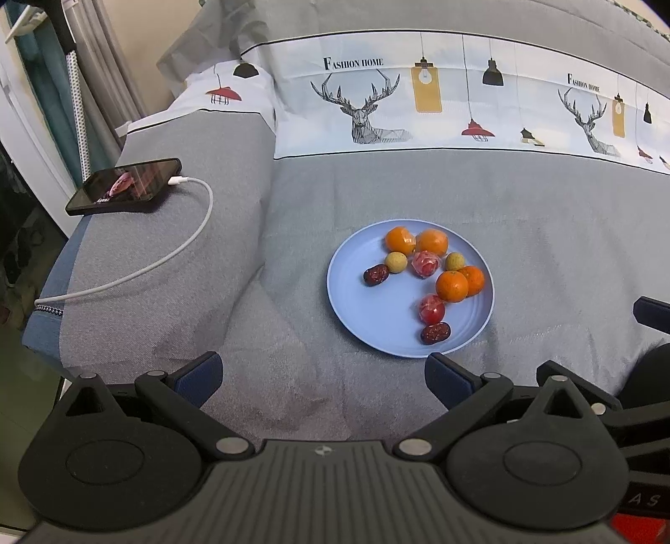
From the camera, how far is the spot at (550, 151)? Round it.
~52 cm

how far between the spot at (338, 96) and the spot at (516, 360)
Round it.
~61 cm

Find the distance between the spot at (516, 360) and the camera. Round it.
~30 cm

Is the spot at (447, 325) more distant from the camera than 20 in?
No

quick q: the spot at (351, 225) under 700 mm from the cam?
Yes

